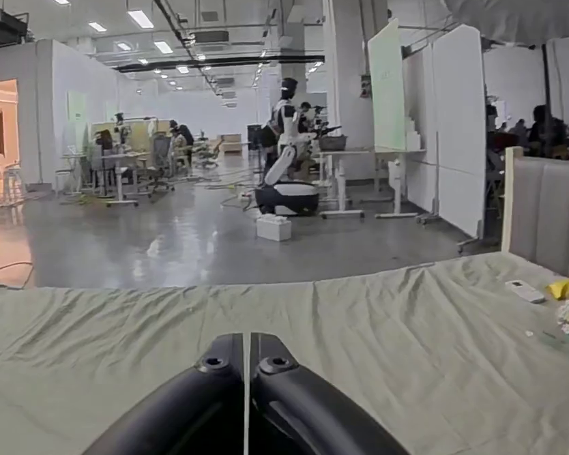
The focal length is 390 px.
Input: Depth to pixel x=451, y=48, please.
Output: That's 3.00m.
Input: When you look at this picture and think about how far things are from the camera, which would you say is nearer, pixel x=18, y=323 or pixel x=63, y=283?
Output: Pixel x=18, y=323 is nearer the lens.
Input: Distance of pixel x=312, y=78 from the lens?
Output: Somewhere near 7.54m.
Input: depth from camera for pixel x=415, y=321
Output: I'd say 0.94m.
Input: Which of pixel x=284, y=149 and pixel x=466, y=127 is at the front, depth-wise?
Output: The nearer one is pixel x=466, y=127.
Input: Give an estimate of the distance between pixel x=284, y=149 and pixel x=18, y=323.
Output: Looks like 3.66m.
